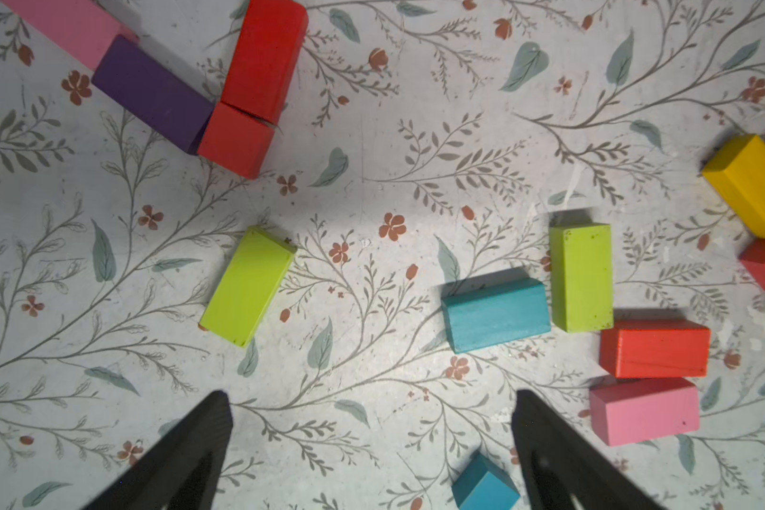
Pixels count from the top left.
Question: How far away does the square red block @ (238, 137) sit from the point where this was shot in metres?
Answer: Roughly 0.173 meters

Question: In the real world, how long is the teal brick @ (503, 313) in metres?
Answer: Roughly 0.061 meters

